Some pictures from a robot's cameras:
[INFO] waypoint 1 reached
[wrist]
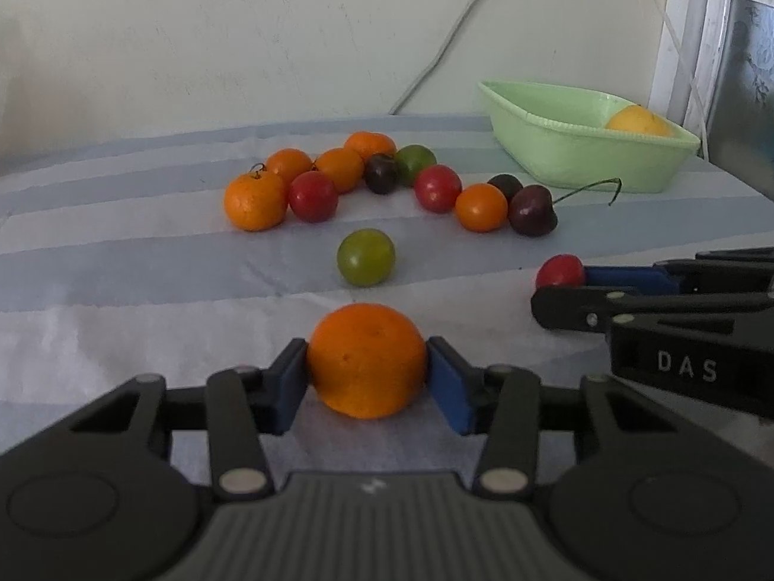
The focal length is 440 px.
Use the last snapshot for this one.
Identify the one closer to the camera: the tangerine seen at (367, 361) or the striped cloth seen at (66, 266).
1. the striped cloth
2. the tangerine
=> 2
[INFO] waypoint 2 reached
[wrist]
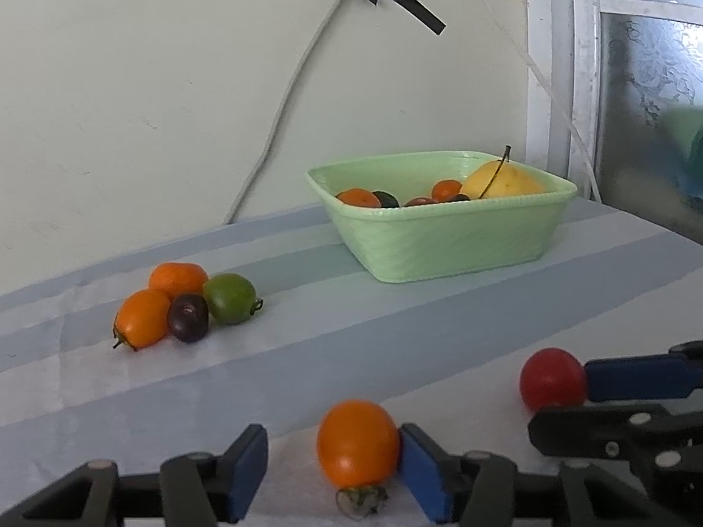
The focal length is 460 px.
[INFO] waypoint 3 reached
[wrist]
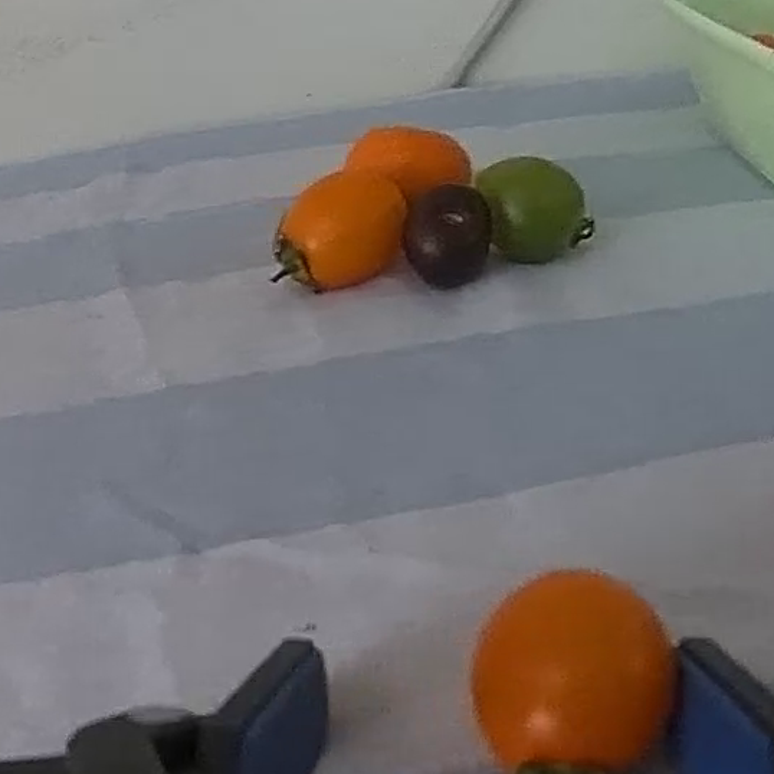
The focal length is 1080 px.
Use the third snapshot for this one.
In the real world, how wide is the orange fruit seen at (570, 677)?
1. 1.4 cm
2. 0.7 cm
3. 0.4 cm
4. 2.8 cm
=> 4
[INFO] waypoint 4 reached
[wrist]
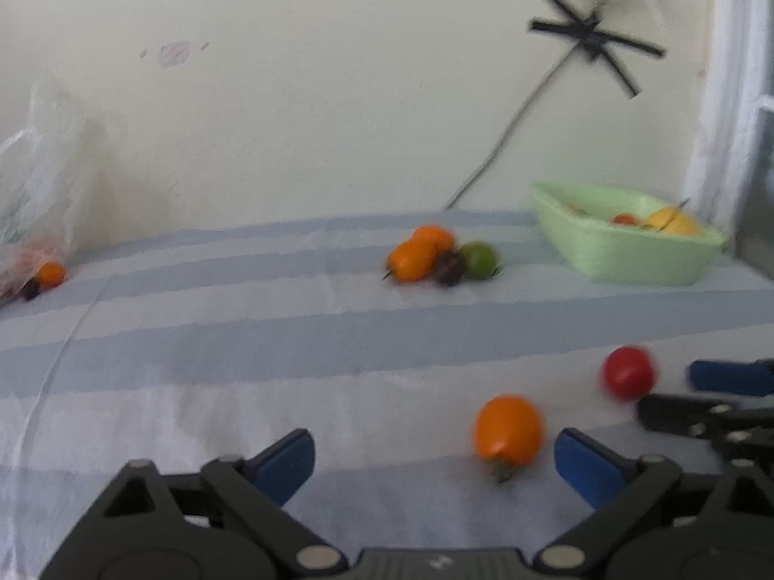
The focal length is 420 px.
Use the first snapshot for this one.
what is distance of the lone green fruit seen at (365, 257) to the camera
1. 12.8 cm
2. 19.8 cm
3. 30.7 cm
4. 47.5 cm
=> 2
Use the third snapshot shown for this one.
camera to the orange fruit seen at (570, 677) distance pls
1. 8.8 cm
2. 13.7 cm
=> 2
